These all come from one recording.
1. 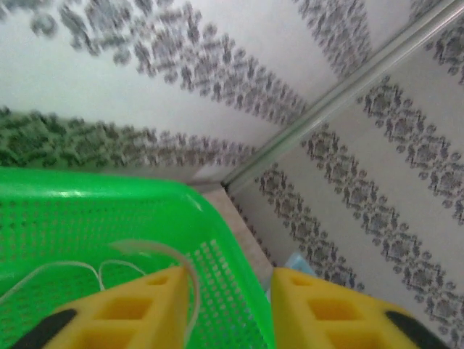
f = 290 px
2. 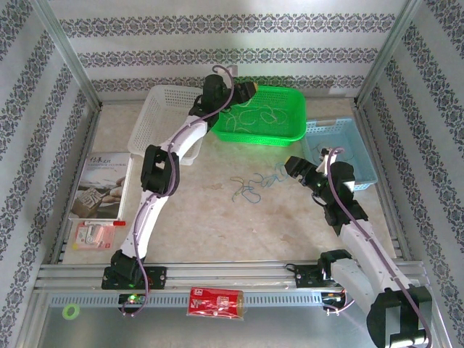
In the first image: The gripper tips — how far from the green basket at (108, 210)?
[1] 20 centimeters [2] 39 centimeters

1

